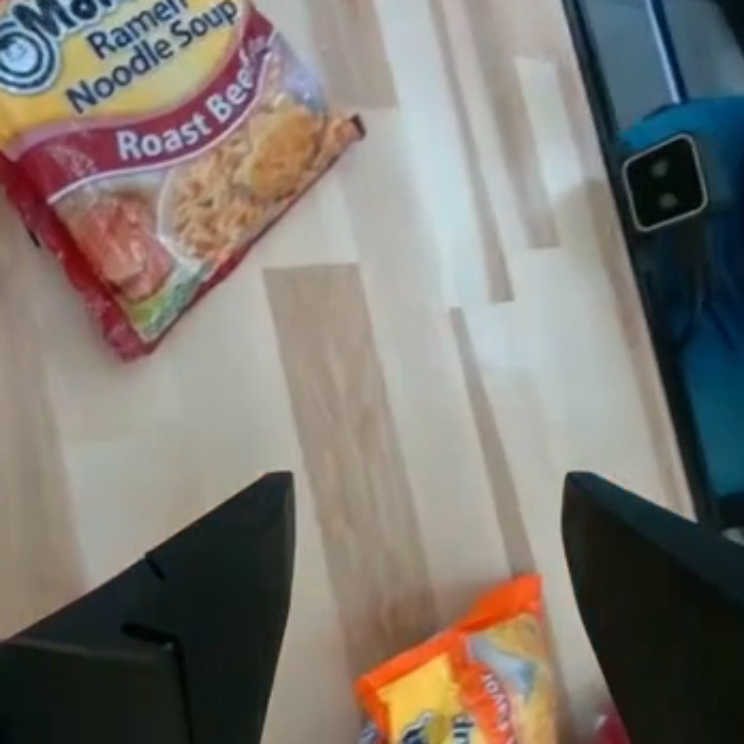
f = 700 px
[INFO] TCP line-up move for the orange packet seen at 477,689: 31 mm to the right and 139 mm down
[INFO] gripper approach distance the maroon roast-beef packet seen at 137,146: 151 mm
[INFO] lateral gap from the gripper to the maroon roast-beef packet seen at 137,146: 88 mm to the left
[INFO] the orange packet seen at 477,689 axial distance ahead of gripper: 107 mm
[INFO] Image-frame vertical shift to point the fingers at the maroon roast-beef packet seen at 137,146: up
